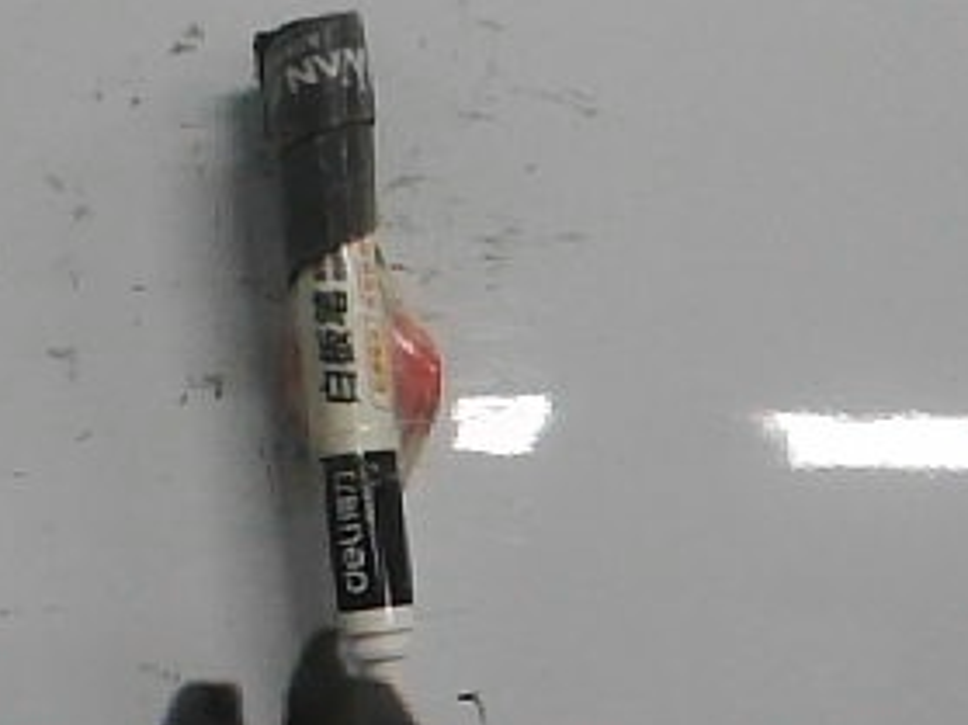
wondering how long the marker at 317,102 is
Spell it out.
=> twelve centimetres
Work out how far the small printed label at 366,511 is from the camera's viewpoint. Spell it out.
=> thirty centimetres
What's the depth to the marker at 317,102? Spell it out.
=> thirty centimetres
